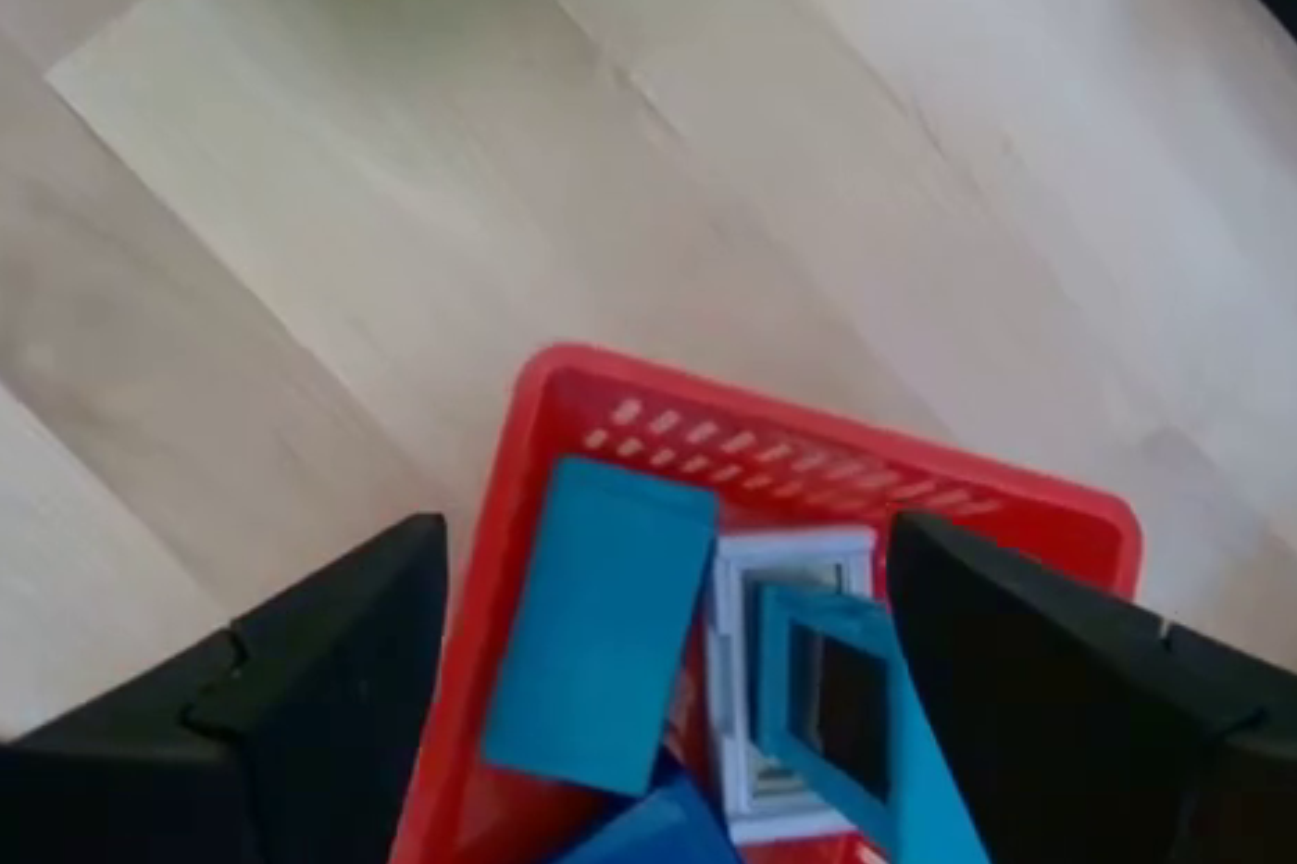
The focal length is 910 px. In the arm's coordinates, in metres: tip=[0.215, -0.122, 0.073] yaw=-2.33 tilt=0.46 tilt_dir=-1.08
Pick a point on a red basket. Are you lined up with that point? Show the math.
Red basket: at (823, 445)
Going straight down, the gripper lands at: (593, 521)
Error right in the image ≈ 0.035 m
Error up in the image ≈ 0.014 m
Image right, in the arm's axes = (cos(yaw), sin(yaw)) = (cos(-2.33), sin(-2.33)) = (-0.688, -0.725)
Image up, in the arm's axes = (-sin(yaw), cos(yaw)) = (0.725, -0.688)
Move = error right × image right + error up × image up = 0.035 × (-0.688, -0.725) + 0.014 × (0.725, -0.688) = (-0.014, -0.035) m
Target = tip + move = (0.215, -0.122) + (-0.014, -0.035) = (0.201, -0.157) m
Length of the move = √((-0.014)² + (-0.035)²) = 0.038 m
Lined up (within 0.02 m)? 0.038 ≥ 0.02, so no
